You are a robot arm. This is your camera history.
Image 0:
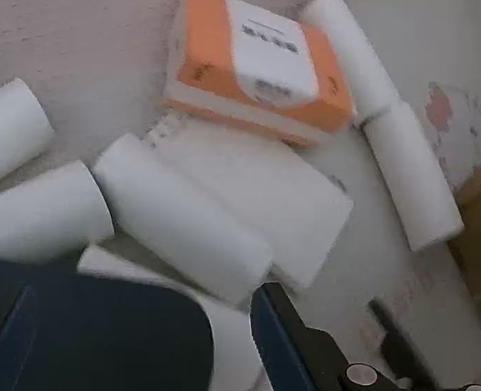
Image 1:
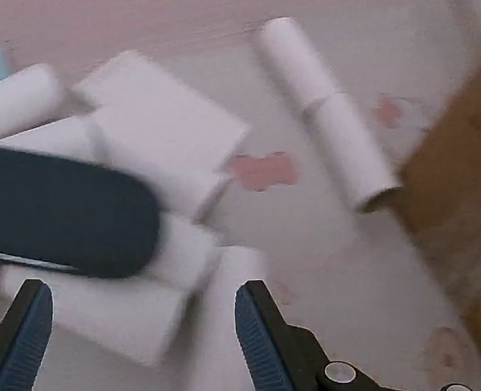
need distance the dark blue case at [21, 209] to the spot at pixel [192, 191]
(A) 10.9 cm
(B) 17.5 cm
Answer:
(A) 10.9 cm
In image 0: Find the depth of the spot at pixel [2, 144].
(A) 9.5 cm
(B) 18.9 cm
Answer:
(B) 18.9 cm
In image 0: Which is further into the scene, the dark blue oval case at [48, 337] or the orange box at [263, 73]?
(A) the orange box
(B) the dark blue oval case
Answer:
(A) the orange box
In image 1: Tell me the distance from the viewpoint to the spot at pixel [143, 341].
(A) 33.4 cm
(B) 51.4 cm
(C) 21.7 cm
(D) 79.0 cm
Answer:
(C) 21.7 cm
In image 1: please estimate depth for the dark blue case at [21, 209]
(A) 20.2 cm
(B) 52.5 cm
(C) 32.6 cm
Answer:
(A) 20.2 cm
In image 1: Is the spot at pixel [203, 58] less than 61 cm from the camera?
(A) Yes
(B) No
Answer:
(A) Yes
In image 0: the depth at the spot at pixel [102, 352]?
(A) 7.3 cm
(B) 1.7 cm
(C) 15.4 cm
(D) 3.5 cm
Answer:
(C) 15.4 cm
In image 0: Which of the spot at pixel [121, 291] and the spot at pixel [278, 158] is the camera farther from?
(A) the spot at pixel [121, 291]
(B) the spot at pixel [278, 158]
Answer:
(B) the spot at pixel [278, 158]
